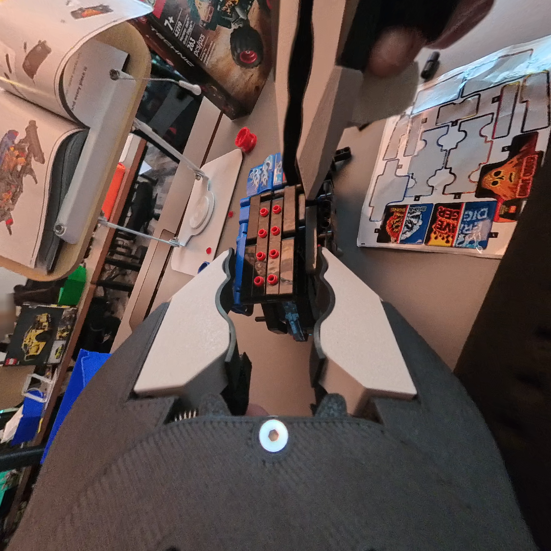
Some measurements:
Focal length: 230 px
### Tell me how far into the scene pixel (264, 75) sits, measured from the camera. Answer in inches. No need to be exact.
15 in

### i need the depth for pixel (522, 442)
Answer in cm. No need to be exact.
10 cm

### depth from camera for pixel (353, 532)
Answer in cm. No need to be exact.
4 cm

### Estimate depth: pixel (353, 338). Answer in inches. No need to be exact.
3 in

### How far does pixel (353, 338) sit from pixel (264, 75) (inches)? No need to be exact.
18 in

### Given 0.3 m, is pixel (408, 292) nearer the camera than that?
yes

